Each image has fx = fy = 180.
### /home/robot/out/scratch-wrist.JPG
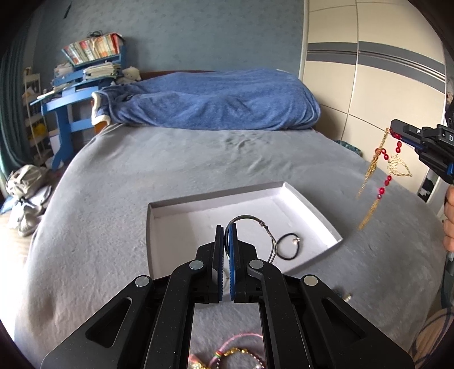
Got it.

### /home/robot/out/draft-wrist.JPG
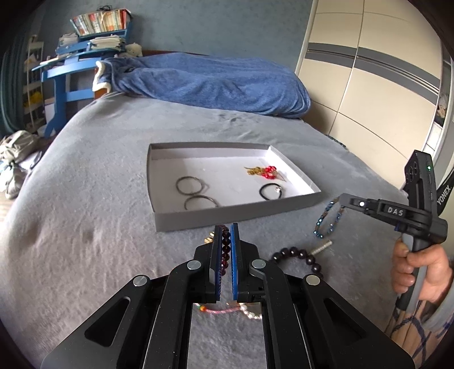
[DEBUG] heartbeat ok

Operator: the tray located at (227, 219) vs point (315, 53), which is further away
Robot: Point (315, 53).
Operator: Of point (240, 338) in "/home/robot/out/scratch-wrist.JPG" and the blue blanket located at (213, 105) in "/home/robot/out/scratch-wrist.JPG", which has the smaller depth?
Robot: Point (240, 338) in "/home/robot/out/scratch-wrist.JPG".
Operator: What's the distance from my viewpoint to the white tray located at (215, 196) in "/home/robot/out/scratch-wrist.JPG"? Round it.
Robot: 33 cm.
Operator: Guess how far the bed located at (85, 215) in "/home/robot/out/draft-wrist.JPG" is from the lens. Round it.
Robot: 18 cm.
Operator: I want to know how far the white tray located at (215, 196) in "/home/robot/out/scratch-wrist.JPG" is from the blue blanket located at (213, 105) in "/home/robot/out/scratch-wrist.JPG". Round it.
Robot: 71 cm.
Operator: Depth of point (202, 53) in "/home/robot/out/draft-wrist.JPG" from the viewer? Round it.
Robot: 133 cm.
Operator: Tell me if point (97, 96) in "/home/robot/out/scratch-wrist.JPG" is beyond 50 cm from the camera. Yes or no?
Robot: Yes.
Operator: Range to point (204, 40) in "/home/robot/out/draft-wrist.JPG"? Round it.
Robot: 124 cm.
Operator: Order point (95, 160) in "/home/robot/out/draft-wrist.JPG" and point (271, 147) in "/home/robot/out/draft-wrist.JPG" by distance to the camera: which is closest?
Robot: Point (95, 160) in "/home/robot/out/draft-wrist.JPG".
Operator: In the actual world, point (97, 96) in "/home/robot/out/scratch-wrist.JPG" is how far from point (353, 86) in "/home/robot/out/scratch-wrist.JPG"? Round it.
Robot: 188 cm.
